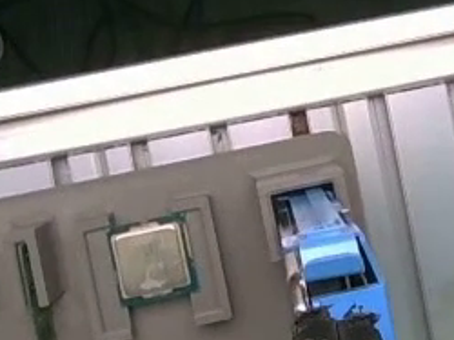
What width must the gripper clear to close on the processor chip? From the image, the width of the processor chip is estimated at 3.4 cm.
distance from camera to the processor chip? From where the picture was taken, the processor chip is about 33.3 cm away.
